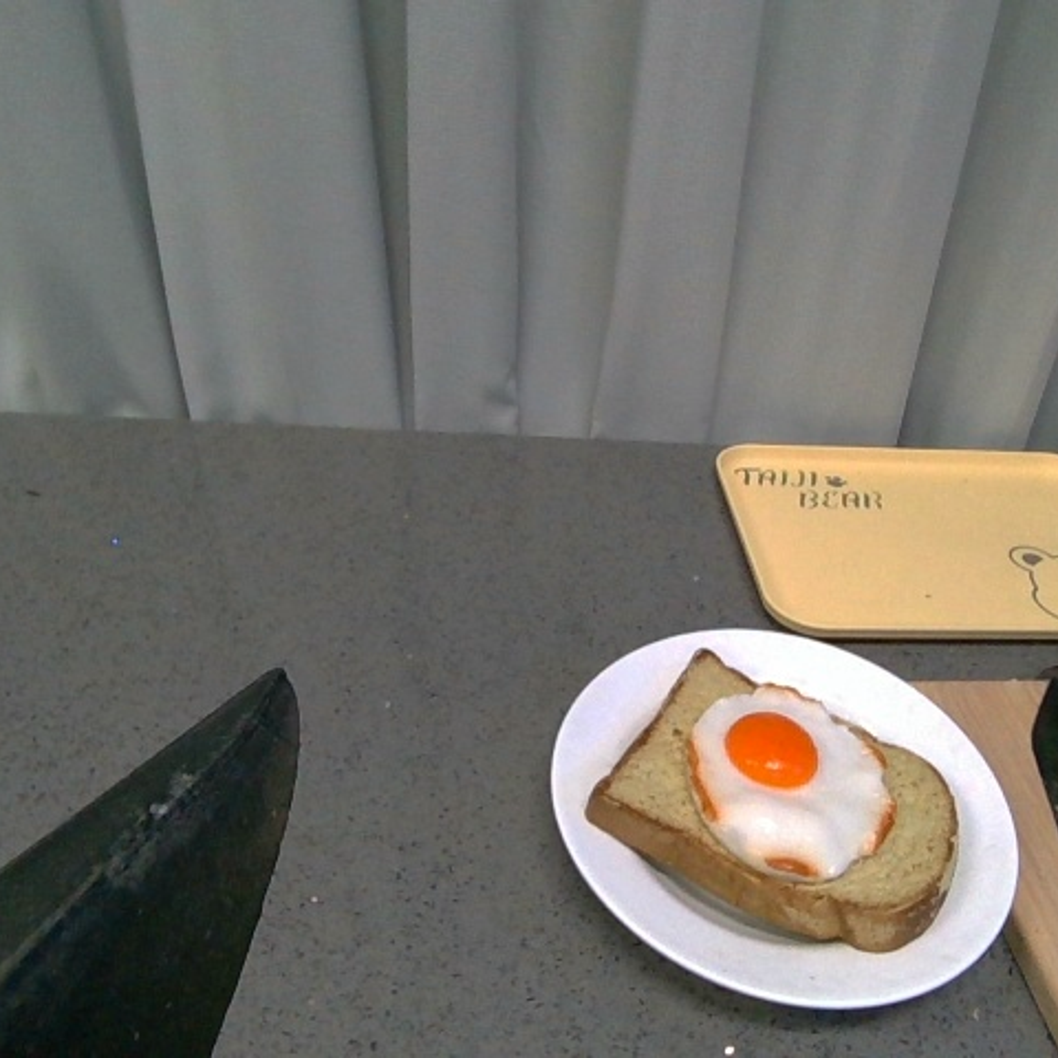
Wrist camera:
the plate at x=708, y=937 measured width (mm): 199
